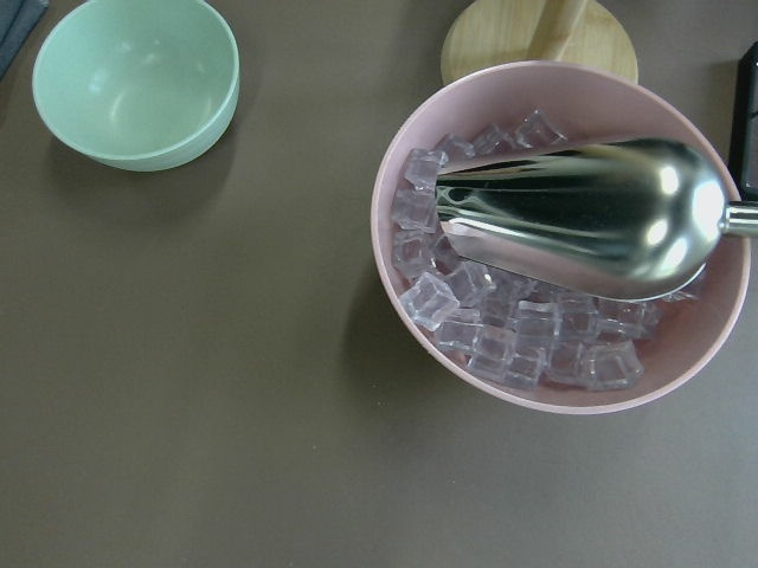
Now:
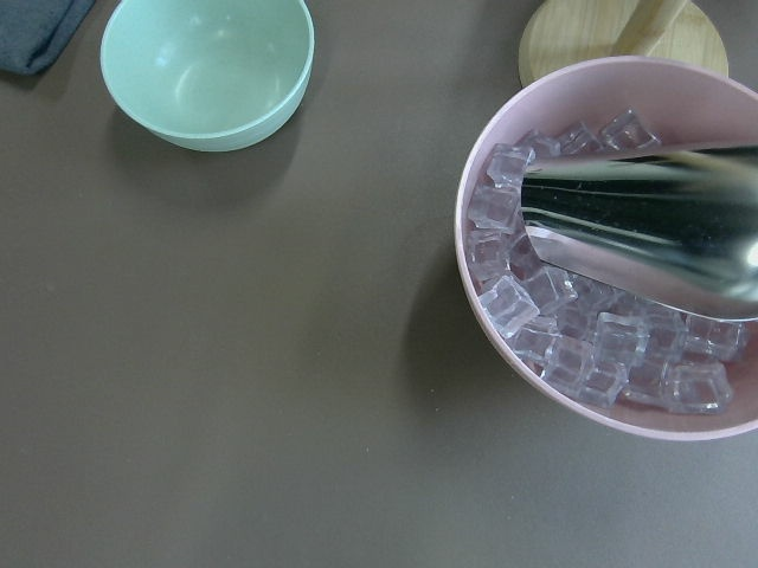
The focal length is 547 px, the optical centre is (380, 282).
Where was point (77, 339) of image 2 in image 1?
[25, 361]
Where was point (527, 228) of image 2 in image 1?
[444, 227]
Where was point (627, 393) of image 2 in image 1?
[549, 375]
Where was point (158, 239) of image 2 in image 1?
[101, 259]
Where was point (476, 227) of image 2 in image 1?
[402, 229]
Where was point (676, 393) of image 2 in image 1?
[593, 372]
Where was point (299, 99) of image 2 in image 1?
[230, 116]
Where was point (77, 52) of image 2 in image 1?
[13, 83]
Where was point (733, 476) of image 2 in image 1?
[659, 446]
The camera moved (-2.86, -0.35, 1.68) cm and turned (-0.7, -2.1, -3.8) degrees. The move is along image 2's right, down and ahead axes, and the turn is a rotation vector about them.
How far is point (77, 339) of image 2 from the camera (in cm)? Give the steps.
Same point in image 1: (25, 361)
Lens distortion: small
With the camera's turn undone = (25, 361) rotated by (0.7, 2.1, 3.8) degrees = (49, 330)
Disparity in x = 49 - 77 = -28 px
Pixels from centre = 49 - 380 = -331 px
Depth = (focal length * move right - pixels from centre * move ahead) / disparity = (547 * (-2.86) - (-331) * 1.68) / (-28) = (-1564.42 - (-556.08)) / (-28) = -1008.34 / (-28) = 36.0 cm
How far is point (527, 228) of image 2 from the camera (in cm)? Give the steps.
Same point in image 1: (444, 227)
Lens distortion: small
With the camera's turn undone = (444, 227) rotated by (0.7, 2.1, 3.8) degrees = (468, 225)
Disparity in x = 468 - 527 = -59 px
Pixels from centre = 468 - 380 = 88 px
Depth = (focal length * move right - pixels from centre * move ahead) / disparity = (547 * (-2.86) - 88 * 1.68) / (-59) = (-1564.42 - 147.84) / (-59) = -1712.26 / (-59) = 29.0 cm
